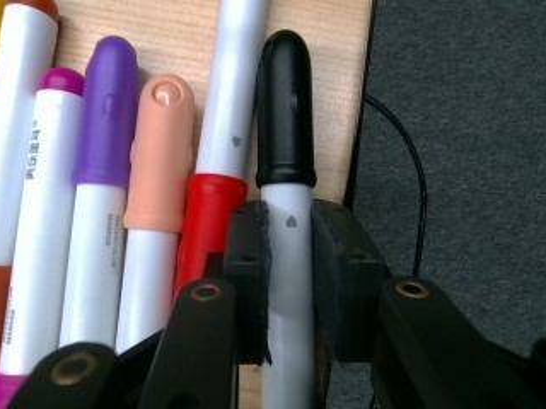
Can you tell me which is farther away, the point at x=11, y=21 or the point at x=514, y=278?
point at x=514, y=278
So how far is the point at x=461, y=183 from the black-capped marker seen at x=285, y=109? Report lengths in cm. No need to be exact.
79
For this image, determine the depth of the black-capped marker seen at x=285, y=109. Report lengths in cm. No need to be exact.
9
